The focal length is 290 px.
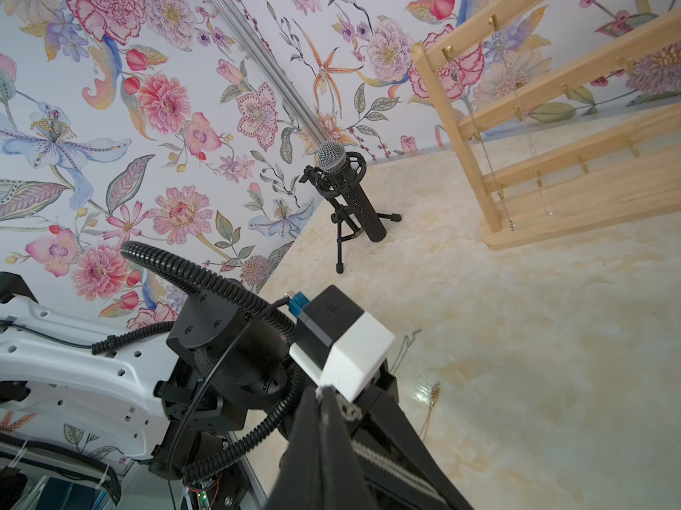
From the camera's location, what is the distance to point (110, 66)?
0.588 meters

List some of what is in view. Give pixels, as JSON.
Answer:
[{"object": "silver necklace", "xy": [386, 466]}, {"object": "tripod", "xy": [343, 235]}]

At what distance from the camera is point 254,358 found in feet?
0.639

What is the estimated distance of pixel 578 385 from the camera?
30.4cm

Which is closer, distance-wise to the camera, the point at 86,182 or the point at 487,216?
the point at 487,216

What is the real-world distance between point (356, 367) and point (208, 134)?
788mm

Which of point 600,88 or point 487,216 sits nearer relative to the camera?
point 487,216

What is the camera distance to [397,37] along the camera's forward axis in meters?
0.566

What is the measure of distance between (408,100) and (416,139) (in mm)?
102

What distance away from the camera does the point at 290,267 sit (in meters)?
0.799

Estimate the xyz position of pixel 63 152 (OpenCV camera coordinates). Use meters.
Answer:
(-0.595, -0.204, 0.557)

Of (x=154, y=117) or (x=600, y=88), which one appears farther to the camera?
(x=154, y=117)

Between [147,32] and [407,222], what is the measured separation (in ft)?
2.404

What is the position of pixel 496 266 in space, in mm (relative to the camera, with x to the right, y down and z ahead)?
(221, 15, 431)

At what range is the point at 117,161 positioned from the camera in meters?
0.617

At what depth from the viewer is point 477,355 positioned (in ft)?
1.228

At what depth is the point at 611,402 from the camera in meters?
0.285

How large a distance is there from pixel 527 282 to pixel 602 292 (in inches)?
2.76
